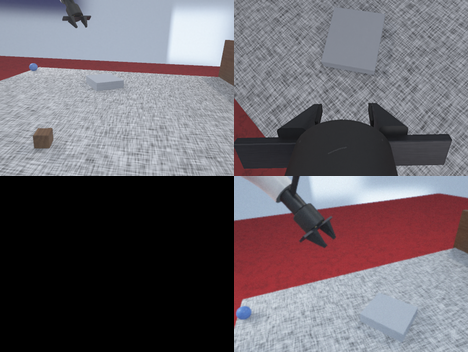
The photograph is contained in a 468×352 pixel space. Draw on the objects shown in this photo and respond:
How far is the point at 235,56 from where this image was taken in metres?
0.43

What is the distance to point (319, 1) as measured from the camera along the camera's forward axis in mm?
436

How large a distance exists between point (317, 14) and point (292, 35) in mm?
76

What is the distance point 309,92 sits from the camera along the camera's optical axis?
393mm

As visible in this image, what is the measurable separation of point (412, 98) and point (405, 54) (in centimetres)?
9.6

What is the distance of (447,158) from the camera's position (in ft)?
1.13

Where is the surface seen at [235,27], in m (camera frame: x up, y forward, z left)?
(0.145, 0.442, 0.275)

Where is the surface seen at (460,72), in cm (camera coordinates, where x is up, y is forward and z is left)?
(3.1, 37.3, -22.2)

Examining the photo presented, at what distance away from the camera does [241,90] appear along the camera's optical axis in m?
0.41

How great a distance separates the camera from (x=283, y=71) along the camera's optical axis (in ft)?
1.34

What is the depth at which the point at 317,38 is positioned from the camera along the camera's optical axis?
0.42 metres

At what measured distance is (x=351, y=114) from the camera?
1.233 feet

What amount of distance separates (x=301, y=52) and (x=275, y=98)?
0.12 metres

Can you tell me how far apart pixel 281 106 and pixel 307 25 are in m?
0.19

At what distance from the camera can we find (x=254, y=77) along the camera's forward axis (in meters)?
0.41

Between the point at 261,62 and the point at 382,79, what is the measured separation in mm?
272

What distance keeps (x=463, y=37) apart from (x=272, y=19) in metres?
0.43

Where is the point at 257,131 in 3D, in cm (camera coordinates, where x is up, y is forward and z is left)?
(-24.2, 102.6, 51.7)
